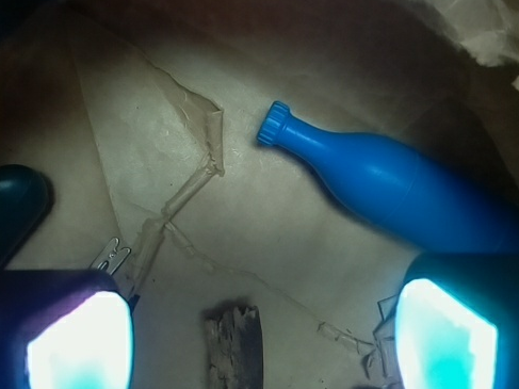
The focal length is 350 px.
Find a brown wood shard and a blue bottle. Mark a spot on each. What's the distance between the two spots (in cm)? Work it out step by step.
Brown wood shard: pixel (236, 357), depth ≈ 13.7 cm
Blue bottle: pixel (390, 184), depth ≈ 12.5 cm
Offset in the image plane ≈ 8.9 cm
Depth offset = 13.7 − 12.5 = 1.2 cm
Total distance = √(offset in the image plane² + depth offset²) = √(8.9² + 1.2²) = 9.0 cm
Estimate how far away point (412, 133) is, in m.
0.14
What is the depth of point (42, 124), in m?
0.14
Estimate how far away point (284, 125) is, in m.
0.13
